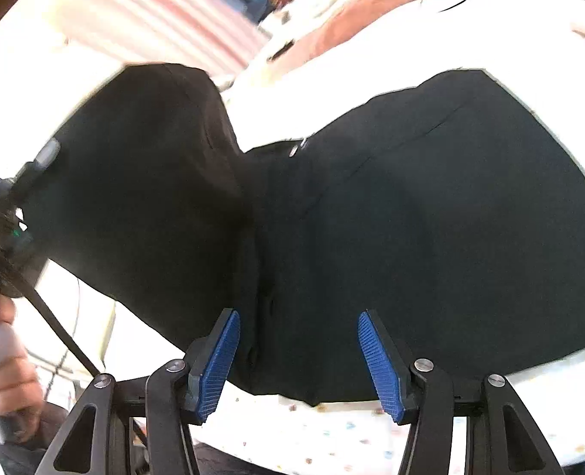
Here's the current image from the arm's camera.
camera-to-surface at (199, 37) distance = 1.14 m
camera-to-surface at (449, 384) distance = 0.06 m
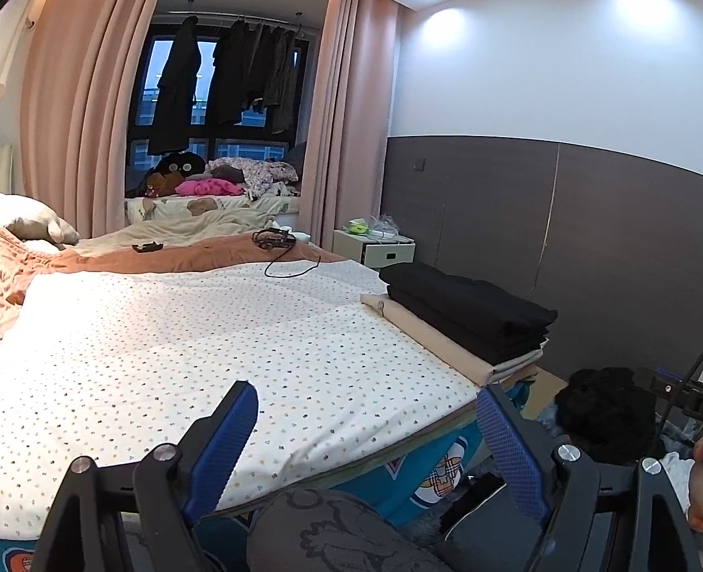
camera-to-surface at (221, 63) distance = 1.82 m
camera-to-surface at (159, 370) distance = 0.48 m
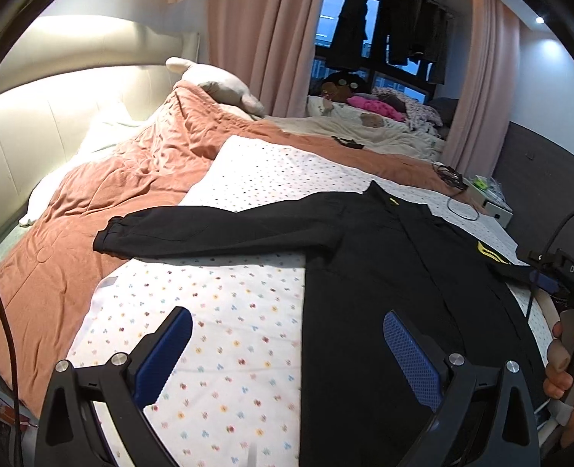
camera-to-surface at (347, 250) distance = 0.44 m
camera-to-surface at (202, 94) distance = 0.74 m
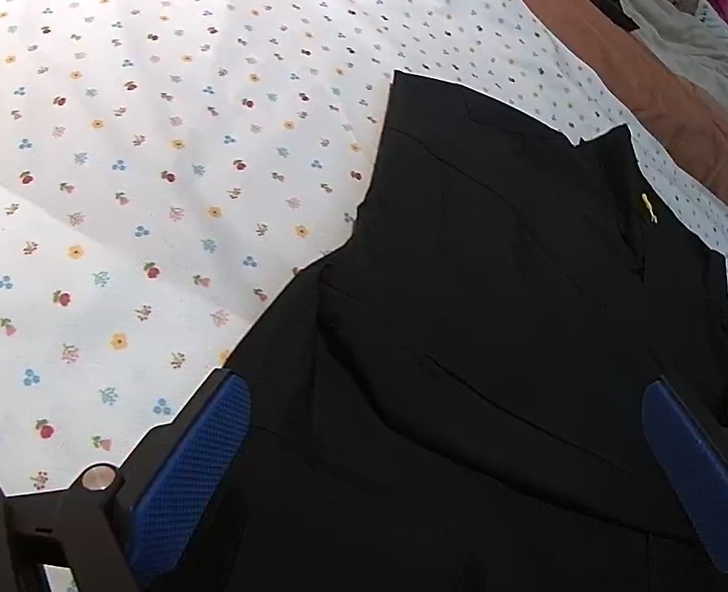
camera-to-surface at (360, 25) distance = 0.37 m
camera-to-surface at (497, 76) distance = 0.44 m
